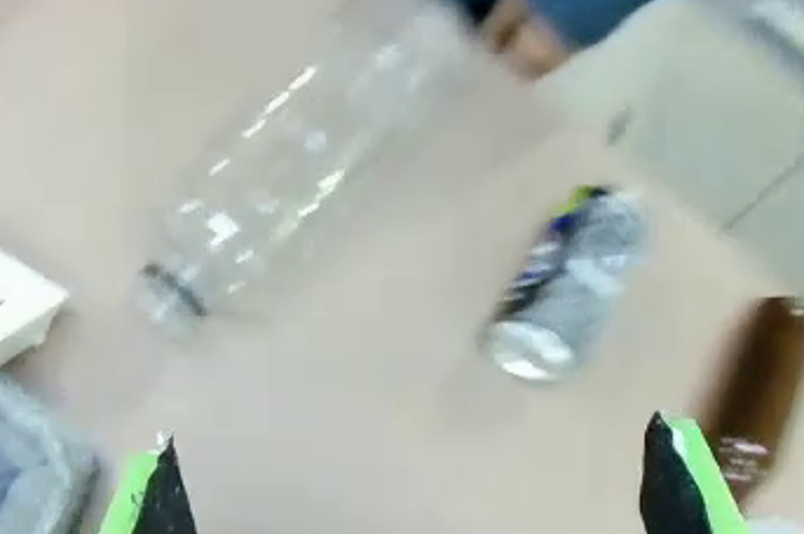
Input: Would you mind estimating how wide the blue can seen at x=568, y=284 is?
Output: About 5.2 centimeters
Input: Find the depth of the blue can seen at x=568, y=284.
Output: About 45.9 centimeters
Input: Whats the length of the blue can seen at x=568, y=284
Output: About 12.3 centimeters
